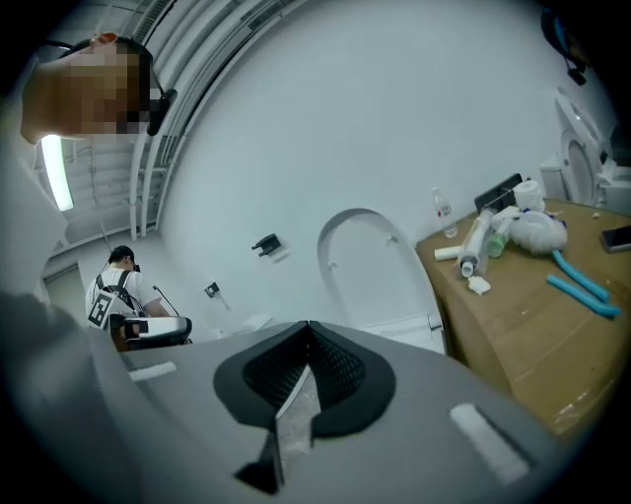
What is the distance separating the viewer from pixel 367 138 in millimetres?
588

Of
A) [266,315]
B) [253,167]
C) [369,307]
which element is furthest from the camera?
[266,315]

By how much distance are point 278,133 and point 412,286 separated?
104.3cm

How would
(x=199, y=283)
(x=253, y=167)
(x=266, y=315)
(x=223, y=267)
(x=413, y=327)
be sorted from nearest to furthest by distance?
(x=413, y=327) → (x=253, y=167) → (x=266, y=315) → (x=223, y=267) → (x=199, y=283)

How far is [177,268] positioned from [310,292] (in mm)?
2268

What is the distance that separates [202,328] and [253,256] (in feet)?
6.74

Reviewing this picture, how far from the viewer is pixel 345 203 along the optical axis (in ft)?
2.42

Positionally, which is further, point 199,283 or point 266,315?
point 199,283

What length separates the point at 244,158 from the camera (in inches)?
34.58

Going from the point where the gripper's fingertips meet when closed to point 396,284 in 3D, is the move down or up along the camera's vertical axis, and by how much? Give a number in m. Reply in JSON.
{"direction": "down", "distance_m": 0.071}

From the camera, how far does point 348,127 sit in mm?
600

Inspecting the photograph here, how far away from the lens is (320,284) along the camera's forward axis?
968 mm

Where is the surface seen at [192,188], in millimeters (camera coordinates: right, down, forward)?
(-1232, -639, 1189)

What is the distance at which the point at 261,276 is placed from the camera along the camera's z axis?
3.798 ft

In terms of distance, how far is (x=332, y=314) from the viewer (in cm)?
101.2

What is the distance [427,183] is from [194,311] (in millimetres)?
3219

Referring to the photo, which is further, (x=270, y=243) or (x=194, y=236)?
(x=194, y=236)

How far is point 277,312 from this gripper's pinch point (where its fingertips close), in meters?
1.27

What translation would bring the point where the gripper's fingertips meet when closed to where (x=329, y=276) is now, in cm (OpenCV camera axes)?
(7.2, 5.4, 52.7)

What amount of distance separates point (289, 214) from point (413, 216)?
682 millimetres

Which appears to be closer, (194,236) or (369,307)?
(369,307)

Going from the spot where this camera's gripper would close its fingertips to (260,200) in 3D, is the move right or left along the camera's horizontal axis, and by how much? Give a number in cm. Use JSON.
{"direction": "left", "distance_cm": 35.3}

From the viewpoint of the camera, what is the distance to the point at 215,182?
3.423ft

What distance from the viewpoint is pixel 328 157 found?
689mm

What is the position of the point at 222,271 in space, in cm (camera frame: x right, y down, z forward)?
(-94.0, 20.2, 136.8)

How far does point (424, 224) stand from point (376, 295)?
42.2 cm

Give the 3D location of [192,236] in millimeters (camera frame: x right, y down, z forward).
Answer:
(-1393, -169, 1419)
